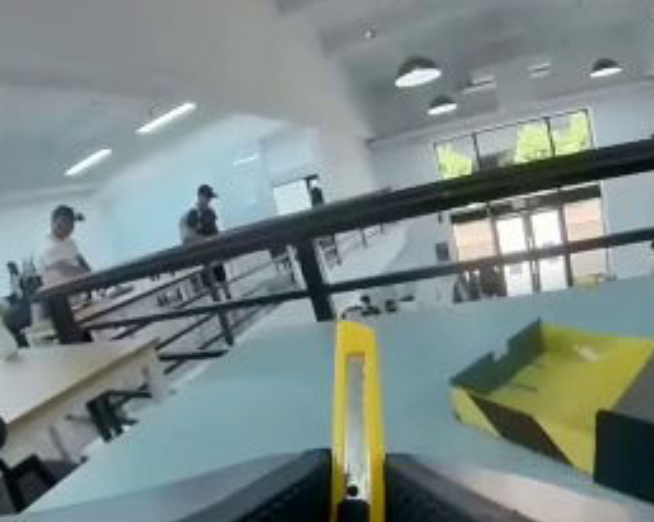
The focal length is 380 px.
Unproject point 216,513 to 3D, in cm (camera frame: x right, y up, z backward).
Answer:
(-2.4, -5.4, -7.3)

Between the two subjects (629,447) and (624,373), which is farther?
(624,373)

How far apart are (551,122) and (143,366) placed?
7.019m

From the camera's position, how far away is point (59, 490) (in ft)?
1.484

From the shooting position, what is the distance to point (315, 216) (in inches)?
42.47

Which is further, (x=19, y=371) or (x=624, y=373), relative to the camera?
(x=19, y=371)

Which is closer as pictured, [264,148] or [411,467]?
[411,467]

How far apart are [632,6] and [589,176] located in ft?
19.578

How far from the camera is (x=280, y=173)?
5.513m

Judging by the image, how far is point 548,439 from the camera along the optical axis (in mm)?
299

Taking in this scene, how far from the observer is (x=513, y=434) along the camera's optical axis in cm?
33.9

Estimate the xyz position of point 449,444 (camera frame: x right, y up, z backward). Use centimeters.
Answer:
(13.1, -19.9, -37.7)

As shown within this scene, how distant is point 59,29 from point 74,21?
0.138m

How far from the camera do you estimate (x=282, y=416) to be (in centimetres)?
53.8

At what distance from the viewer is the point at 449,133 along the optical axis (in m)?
6.456

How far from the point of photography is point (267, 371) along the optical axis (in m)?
0.718

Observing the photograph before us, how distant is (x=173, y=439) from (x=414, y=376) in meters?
0.381

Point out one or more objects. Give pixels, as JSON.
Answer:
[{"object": "yellow utility knife", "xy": [351, 399]}]
